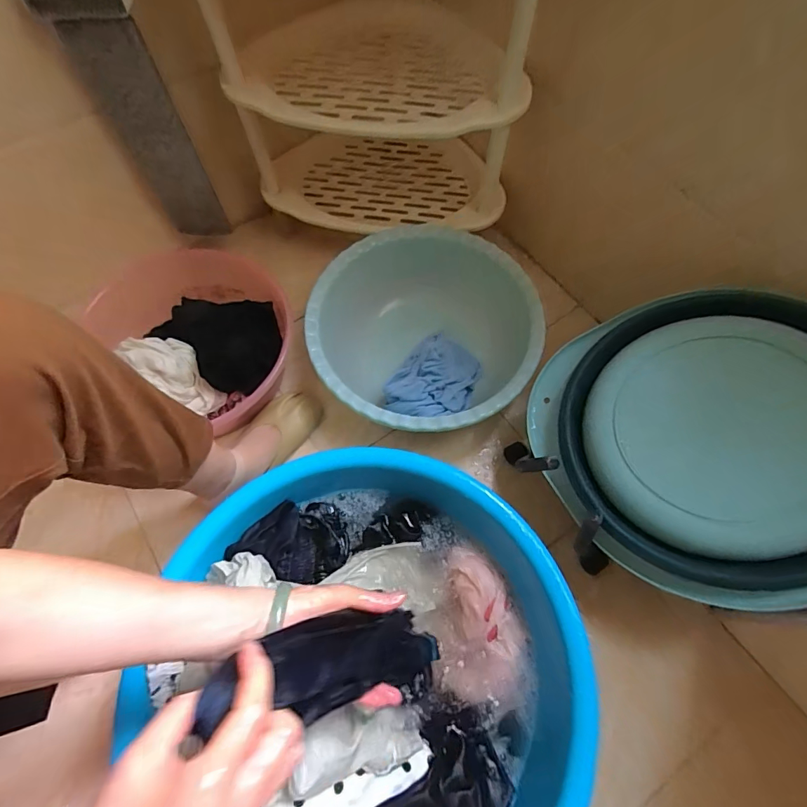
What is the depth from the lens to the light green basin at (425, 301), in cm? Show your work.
Opposite edges: (303, 328), (545, 328)
Physical size across the line of sight: about 41.3 cm
Apparent size = 545 - 303 = 242 px
Focal length: about 430 px
Depth = focal length * physical size / apparent size = 430 * 41.3 / 242 = 73.4 cm
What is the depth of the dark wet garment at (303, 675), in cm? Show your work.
Opposite edges: (196, 705), (435, 638)
Physical size across the line of sight: about 21.0 cm
Apparent size = sqrt((435 - 196)^2 + (705 - 638)^2) = 248 px
Depth = focal length * physical size / apparent size = 430 * 21.0 / 248 = 36.4 cm
